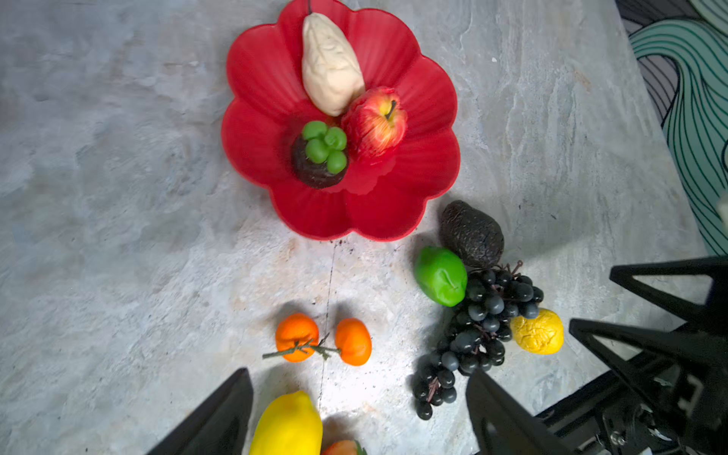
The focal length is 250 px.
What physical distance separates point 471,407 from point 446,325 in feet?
0.710

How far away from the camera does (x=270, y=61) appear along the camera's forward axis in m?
0.268

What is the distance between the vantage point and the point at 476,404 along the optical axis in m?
0.088

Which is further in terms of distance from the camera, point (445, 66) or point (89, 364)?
point (445, 66)

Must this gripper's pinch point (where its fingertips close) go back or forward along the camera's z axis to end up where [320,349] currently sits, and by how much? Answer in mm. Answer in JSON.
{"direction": "forward", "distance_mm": 146}

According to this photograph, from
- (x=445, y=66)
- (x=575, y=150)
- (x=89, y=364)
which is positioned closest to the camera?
(x=89, y=364)

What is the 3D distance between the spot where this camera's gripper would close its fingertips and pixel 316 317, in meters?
0.193

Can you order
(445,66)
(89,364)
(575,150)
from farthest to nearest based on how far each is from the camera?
(575,150) > (445,66) > (89,364)

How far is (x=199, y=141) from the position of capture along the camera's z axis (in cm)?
27.3

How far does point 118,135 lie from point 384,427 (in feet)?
1.304

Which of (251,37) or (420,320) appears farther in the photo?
(420,320)

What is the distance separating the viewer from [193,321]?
0.824ft

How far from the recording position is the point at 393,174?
31.4 centimetres

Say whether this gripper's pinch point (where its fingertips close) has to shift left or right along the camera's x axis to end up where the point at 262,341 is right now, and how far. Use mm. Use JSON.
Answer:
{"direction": "left", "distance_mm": 99}

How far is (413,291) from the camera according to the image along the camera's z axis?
12.14 inches

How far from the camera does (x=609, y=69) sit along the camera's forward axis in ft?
1.448

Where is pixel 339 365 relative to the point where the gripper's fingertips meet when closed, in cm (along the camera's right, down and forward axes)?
(-2.0, 8.3, 18.4)

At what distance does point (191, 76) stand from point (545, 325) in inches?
18.58

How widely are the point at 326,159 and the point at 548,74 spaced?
410mm

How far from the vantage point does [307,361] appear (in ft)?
0.888

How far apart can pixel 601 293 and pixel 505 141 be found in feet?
0.830

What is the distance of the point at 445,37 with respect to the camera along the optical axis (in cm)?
36.9

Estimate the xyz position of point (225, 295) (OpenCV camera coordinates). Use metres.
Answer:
(-0.136, 0.058, 0.261)

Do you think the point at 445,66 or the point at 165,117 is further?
the point at 445,66

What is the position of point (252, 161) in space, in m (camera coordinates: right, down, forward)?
(-0.102, -0.065, 0.246)

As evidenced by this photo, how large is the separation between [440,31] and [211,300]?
17.42 inches

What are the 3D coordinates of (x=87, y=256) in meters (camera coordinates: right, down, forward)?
(-0.253, 0.020, 0.238)
